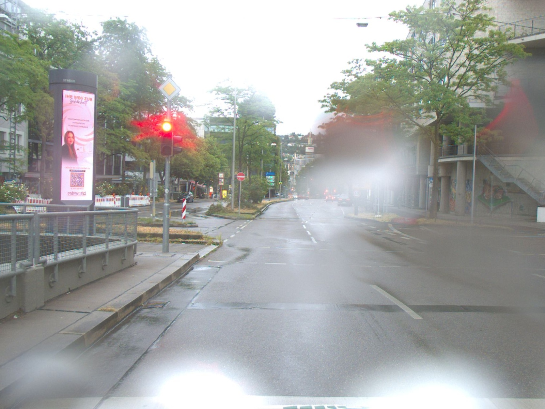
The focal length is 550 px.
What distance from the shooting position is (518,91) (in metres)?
42.2

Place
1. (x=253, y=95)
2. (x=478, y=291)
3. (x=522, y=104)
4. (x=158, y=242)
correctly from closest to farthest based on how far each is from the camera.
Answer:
(x=478, y=291) → (x=158, y=242) → (x=522, y=104) → (x=253, y=95)

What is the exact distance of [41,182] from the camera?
150 feet

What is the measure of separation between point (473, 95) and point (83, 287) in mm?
33003

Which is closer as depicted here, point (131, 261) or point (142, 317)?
point (142, 317)

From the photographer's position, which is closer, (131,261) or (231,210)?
(131,261)

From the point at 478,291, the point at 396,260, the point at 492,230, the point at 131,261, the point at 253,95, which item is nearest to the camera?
the point at 478,291

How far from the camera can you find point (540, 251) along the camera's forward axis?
1768 cm

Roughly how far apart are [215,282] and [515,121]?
4856 cm

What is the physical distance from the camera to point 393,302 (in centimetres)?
843

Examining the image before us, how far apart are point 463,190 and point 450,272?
119ft

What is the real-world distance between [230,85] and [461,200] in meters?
22.1

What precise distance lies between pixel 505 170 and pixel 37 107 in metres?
34.4

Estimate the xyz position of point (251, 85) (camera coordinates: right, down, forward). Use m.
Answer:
(-1.76, -9.76, 47.43)

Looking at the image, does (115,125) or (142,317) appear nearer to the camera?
(142,317)

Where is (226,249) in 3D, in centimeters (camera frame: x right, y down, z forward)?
(-139, 129, 1662)

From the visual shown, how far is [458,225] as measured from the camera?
33.1 meters

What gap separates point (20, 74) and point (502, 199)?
3526 centimetres

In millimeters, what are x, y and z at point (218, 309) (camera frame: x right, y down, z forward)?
(-753, 1389, 7713)

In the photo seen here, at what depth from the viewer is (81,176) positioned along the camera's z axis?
17.8m

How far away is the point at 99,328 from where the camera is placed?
620 cm

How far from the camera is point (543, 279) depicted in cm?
1108

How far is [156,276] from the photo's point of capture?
984 centimetres
